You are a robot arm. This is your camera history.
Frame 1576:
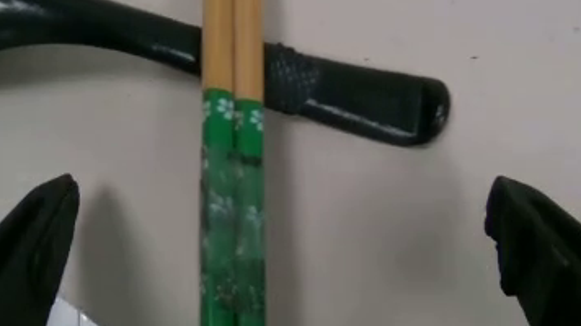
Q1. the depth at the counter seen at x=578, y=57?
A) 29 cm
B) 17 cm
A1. B

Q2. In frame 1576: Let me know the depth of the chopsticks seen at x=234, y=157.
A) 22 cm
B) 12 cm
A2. B

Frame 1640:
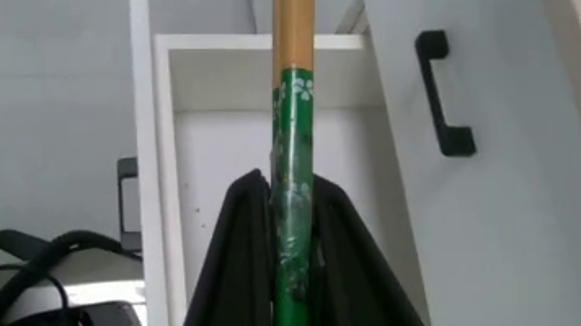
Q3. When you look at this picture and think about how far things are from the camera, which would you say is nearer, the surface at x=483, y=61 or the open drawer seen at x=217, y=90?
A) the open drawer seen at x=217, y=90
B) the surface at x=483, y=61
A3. B

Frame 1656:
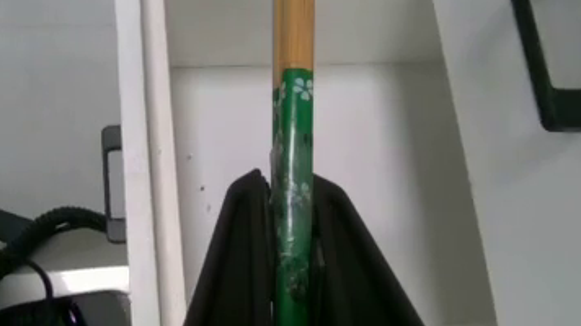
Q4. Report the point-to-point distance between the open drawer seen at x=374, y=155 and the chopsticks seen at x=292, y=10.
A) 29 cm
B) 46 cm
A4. B

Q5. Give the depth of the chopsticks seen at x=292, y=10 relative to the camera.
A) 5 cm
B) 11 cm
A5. B

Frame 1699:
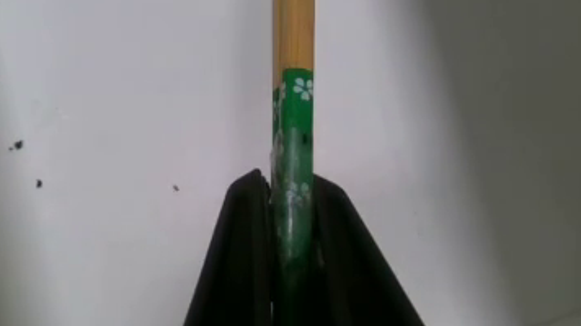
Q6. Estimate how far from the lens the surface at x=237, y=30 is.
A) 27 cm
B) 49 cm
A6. A

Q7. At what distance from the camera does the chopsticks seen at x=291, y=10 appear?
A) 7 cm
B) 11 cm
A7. B

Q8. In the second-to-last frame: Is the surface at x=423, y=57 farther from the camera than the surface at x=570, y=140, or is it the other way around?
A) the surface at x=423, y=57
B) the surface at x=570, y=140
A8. A

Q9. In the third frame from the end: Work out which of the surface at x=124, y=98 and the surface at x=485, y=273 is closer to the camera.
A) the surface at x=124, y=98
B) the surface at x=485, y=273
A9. B

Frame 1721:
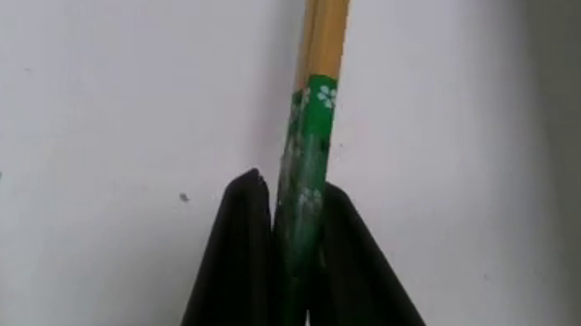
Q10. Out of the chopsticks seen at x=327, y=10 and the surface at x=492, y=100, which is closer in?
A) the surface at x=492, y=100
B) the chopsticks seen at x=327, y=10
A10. B

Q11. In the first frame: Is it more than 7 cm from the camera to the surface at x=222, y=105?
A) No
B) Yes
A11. B

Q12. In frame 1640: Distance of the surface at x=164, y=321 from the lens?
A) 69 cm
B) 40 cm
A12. B

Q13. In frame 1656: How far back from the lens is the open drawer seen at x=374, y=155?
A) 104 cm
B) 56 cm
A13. B

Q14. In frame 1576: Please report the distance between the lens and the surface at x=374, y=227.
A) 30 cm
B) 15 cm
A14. B

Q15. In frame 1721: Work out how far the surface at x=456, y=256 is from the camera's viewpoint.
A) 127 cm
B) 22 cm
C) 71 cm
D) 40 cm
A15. B

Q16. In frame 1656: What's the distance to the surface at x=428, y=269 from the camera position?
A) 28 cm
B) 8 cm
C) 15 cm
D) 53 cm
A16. D

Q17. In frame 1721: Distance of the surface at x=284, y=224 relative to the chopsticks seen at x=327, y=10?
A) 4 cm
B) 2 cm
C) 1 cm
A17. A

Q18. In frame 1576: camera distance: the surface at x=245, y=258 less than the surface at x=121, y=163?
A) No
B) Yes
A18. B

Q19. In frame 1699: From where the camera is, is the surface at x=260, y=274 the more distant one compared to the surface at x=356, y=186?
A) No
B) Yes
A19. A

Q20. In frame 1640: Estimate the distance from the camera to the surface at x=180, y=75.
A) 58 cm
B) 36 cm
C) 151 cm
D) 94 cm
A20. A

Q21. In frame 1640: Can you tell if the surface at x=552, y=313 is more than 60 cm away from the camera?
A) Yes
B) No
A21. B

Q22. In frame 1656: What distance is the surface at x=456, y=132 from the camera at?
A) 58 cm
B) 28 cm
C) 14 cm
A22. A

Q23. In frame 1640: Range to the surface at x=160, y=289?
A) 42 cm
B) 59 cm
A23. A

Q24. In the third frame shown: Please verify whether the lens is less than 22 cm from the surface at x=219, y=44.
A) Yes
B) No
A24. B

